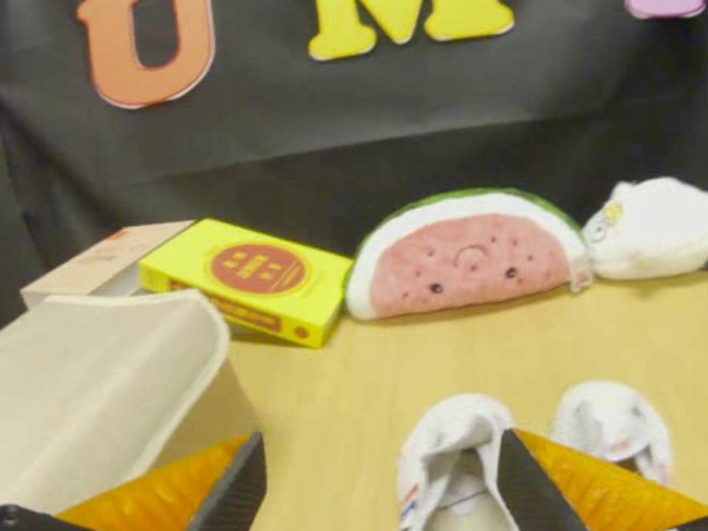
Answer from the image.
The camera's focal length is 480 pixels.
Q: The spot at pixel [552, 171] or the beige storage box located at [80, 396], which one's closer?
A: beige storage box located at [80, 396]
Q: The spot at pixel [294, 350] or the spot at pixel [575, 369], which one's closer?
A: spot at pixel [575, 369]
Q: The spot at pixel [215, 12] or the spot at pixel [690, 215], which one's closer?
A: spot at pixel [690, 215]
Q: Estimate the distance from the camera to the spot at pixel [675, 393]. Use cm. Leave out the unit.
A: 35.3
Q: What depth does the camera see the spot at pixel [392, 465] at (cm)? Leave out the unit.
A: 36.6
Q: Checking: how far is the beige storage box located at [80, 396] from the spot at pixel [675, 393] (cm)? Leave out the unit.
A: 46.2
